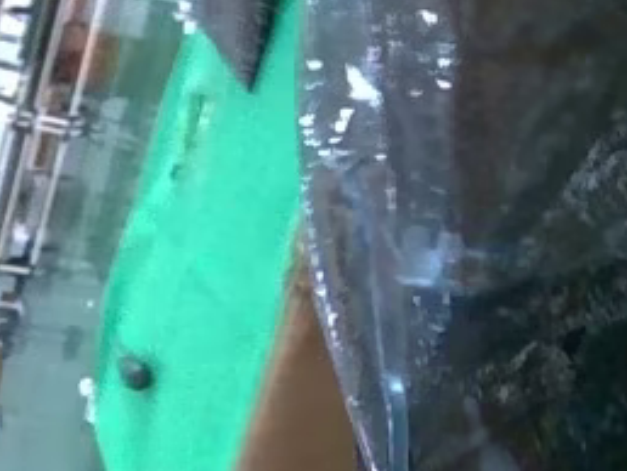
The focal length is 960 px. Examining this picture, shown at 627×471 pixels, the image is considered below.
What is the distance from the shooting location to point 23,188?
23.418 feet

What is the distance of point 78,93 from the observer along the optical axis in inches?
271.37

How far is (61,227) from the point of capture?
6874 mm

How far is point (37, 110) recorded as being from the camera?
686.2 cm

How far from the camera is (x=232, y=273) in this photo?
2.862ft

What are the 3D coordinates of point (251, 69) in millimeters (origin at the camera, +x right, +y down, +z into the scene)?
(-60, -162, 918)

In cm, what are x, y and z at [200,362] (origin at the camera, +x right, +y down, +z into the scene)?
(-10.3, 11.6, 90.3)

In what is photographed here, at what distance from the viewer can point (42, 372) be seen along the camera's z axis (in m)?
6.412

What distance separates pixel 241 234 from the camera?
34.05 inches

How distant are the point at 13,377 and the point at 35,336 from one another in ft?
2.009

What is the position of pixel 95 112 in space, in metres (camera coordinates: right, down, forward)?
(-1.495, -0.850, 6.578)

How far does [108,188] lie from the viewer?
5.752 metres

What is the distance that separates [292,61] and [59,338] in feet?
18.334

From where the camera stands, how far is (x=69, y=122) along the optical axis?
689.7cm

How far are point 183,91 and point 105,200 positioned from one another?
4.638 meters
